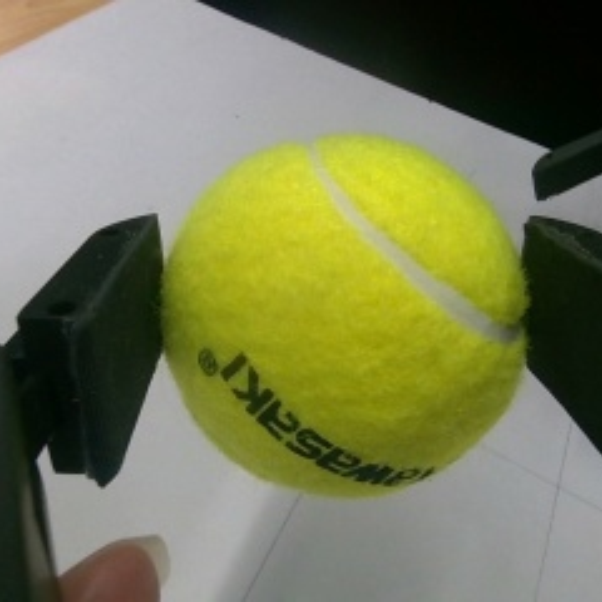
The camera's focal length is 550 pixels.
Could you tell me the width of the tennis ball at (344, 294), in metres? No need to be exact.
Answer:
about 0.06 m
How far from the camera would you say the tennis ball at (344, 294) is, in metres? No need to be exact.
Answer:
about 0.08 m
